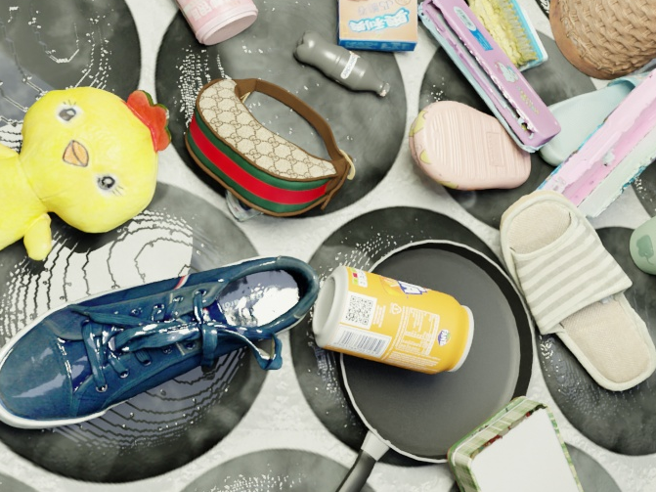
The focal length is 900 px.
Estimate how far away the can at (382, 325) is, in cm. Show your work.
Edge pixels: (314, 303), (471, 342)
Physical size parallel to the image plane ≈ 15.6 cm
Size in the image = √((471 − 314)² + (342 − 303)²) = 162 px
Depth = focal length × physical size / size in the image = 900 × 15.6 / 162 = 86.7 cm
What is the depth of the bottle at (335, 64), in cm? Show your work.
Edge pixels: (297, 43), (388, 89)
Physical size parallel to the image plane ≈ 11.1 cm
Size in the image = √((388 − 297)² + (89 − 43)²) = 102 px
Depth = focal length × physical size / size in the image = 900 × 11.1 / 102 = 97.9 cm
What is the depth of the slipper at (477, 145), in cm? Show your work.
Edge pixels: (411, 126), (528, 179)
Physical size parallel to the image plane ≈ 14.2 cm
Size in the image = √((528 − 411)² + (179 − 126)²) = 128 px
Depth = focal length × physical size / size in the image = 900 × 14.2 / 128 = 99.8 cm
